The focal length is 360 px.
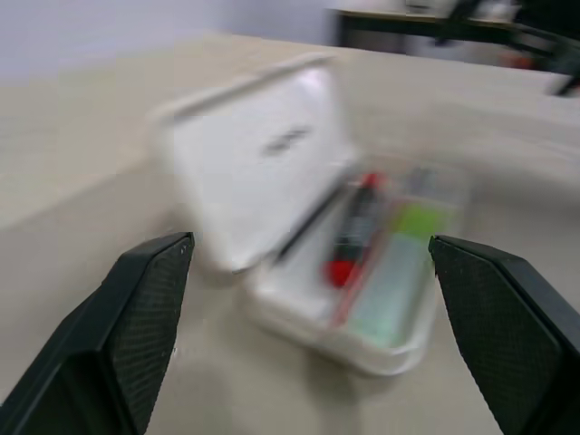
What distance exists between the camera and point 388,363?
149 mm

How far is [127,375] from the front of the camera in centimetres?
6.1

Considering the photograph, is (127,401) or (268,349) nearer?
(127,401)

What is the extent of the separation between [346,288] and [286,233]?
1.98 inches

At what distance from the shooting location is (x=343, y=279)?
19.1cm

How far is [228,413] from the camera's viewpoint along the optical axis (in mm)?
137

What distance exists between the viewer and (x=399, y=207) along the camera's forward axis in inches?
9.66

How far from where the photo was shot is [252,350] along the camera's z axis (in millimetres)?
160

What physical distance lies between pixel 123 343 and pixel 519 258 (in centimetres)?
7.9

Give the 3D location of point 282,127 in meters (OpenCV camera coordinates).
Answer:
(-0.004, -0.057, 0.220)

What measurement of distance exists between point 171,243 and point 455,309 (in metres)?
0.07

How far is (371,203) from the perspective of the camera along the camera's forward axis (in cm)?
24.5

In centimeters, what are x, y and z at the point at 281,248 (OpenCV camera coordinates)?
(-0.4, 1.7, 21.0)

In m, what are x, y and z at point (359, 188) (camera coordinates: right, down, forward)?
(0.052, -0.022, 0.261)

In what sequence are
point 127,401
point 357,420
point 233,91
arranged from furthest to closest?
point 233,91 → point 357,420 → point 127,401

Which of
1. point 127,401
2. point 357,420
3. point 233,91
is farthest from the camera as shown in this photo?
point 233,91

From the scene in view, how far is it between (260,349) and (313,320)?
0.088 feet

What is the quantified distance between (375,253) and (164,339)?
0.15m

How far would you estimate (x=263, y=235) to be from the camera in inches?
7.90

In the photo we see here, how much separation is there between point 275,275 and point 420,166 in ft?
0.56

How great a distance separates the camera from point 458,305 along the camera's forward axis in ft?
0.29

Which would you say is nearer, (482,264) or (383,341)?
(482,264)
